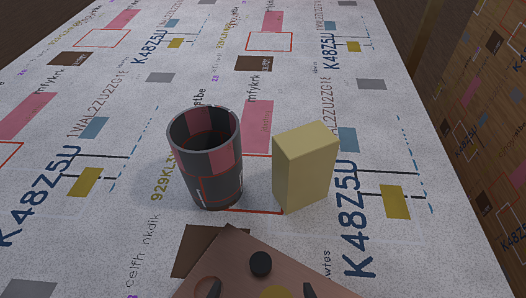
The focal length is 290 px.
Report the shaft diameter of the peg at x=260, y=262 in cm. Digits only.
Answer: 1.9
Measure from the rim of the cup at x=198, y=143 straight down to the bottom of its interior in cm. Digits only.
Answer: 9.3
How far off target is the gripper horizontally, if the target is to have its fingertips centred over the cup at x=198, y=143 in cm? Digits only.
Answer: 16.3
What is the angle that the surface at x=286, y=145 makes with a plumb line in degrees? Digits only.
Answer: 90
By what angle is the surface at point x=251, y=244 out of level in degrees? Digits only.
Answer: 0
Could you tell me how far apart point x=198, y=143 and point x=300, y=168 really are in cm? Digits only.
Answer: 12.3
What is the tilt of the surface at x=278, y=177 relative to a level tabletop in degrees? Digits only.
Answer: 90
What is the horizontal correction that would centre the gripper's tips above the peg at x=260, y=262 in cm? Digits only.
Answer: 5.1
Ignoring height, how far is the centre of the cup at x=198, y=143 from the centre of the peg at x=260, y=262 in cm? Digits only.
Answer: 11.4
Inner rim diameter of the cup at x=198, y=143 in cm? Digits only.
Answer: 6.2
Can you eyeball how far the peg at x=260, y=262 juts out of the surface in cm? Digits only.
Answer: 0.8
